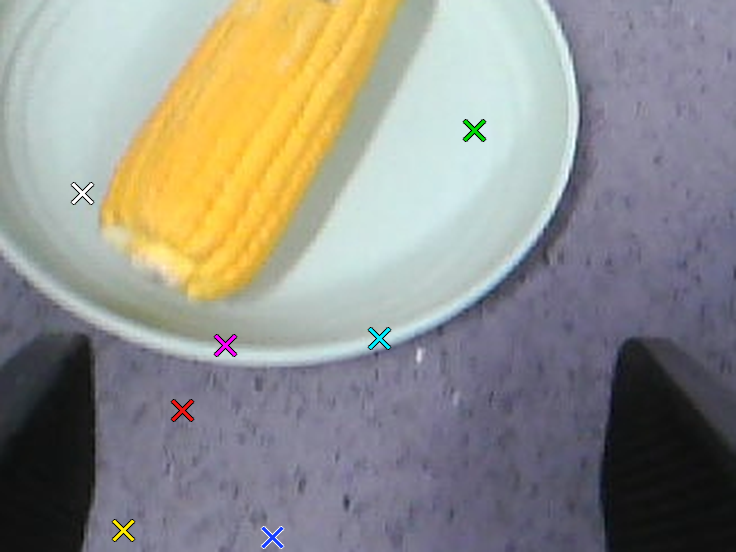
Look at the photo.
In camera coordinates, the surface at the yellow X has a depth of 28.6 centimeters.
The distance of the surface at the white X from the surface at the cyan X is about 9.8 centimeters.
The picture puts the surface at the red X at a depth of 30.1 centimeters.
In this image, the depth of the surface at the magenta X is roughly 29.0 centimeters.
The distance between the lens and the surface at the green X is 34.6 centimeters.
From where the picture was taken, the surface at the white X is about 31.9 centimeters away.
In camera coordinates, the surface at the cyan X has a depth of 29.0 centimeters.
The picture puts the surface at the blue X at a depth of 29.0 centimeters.
